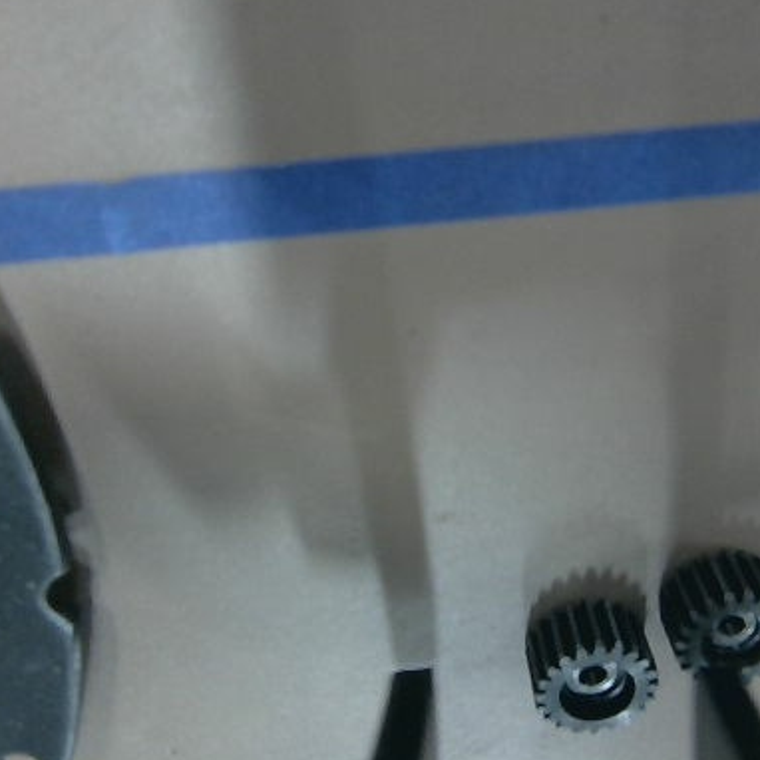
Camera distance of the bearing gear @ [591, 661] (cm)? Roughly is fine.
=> about 15 centimeters
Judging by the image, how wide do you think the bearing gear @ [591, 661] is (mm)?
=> about 20 millimeters
